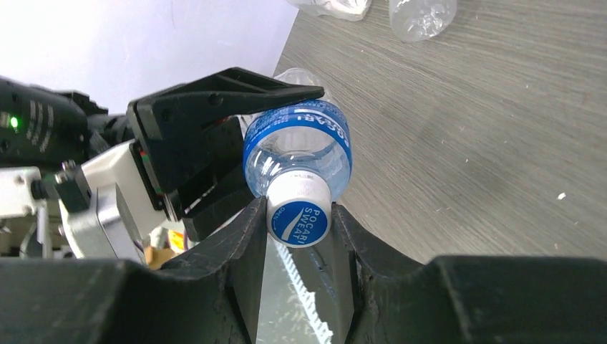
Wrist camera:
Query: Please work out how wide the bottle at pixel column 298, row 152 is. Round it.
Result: 6 cm
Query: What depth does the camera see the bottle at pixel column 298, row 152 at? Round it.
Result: About 16 cm from the camera.
